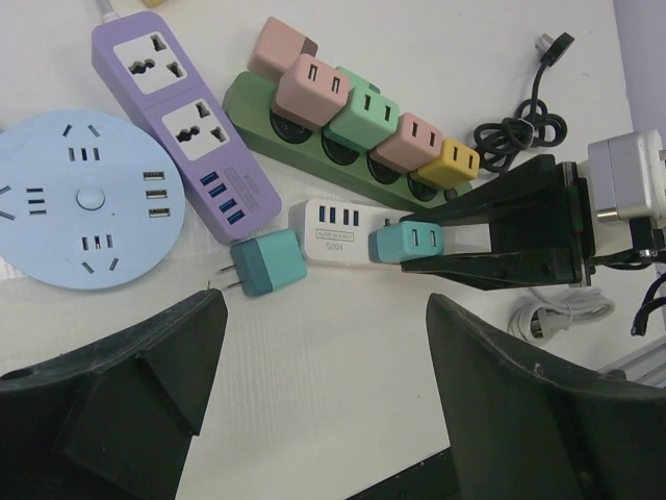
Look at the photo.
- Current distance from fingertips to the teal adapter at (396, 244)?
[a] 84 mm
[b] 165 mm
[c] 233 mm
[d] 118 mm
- b
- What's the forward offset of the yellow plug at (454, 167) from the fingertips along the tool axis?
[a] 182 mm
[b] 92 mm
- a
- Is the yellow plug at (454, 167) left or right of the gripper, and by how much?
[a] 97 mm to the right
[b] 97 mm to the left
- a
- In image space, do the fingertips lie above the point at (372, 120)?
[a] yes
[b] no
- b
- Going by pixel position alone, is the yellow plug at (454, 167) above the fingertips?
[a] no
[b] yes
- b
